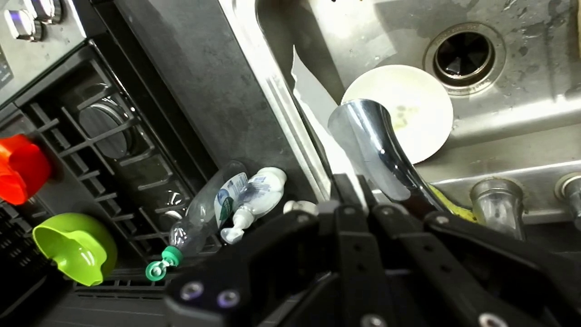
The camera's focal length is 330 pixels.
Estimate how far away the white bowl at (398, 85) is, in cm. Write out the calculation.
Real span ≈ 16.6 cm
Edge pixels: (366, 72), (445, 139)
Span in pixels = √((445 - 366)² + (139 - 72)²) = 104 px
Distance from the camera = focal length × real span / span in pixels = 330 × 16.6 / 104 = 52.7 cm
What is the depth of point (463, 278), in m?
0.086
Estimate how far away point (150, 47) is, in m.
0.573
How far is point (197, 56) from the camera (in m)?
0.547
